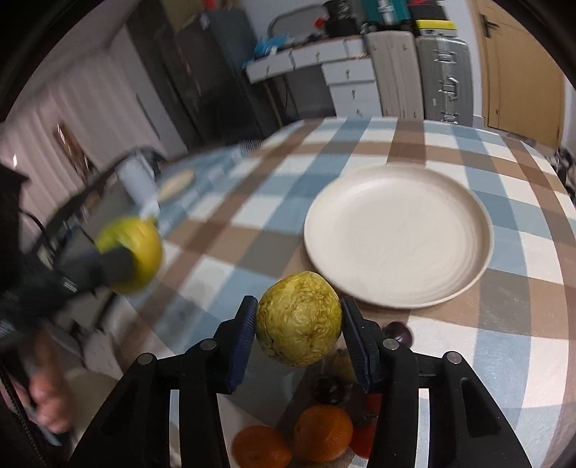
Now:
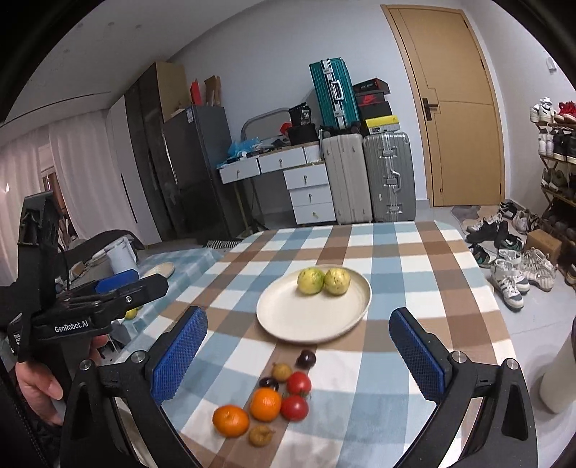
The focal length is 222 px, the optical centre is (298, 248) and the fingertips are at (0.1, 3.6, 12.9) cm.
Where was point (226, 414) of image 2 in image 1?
[254, 453]
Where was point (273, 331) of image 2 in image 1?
[334, 273]
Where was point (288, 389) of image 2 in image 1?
[364, 405]
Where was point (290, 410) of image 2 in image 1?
[368, 446]
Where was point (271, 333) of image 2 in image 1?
[330, 278]
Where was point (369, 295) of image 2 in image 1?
[487, 225]
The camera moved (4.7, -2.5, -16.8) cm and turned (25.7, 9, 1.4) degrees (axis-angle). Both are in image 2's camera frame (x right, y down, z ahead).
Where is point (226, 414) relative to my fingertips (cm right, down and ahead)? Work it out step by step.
In image 1: (254, 453)
Lens distortion: too large to triangulate
Estimated depth ≈ 19.3 cm
Right of the camera ≈ -8.3 cm
Down from the camera ≈ 19.2 cm
From the fingertips = (right, down, depth) - fingertips = (-8.3, 19.2, 19.3) - (0.1, 3.6, 12.9) = (-8.4, 15.6, 6.4) cm
If I closed now, would that point be between the fingertips? no
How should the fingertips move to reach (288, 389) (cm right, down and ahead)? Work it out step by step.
In image 1: (364, 405)
Lens distortion: large, but it has little effect on this depth
With the camera's turn undone = (364, 405) rotated by (-25.7, -9, -1.4) degrees = (364, 626)
Disparity in y = 626 - 389 = 237 px
Pixels from centre = 626 - 248 = 378 px
Depth = (focal length · move down - pixels from centre · move ahead) / disparity = (222 · (-2.5) - 378 · (-16.8)) / 237 = (-555 - (-6350.4)) / 237 = 5795.4 / 237 = 24.5 cm
Right of the camera ≈ -1.3 cm
Down from the camera ≈ 18.3 cm
From the fingertips = (right, down, depth) - fingertips = (-1.3, 18.3, 24.5) - (0.1, 3.6, 12.9) = (-1.4, 14.7, 11.6) cm
If I closed now, would that point be between the fingertips? no
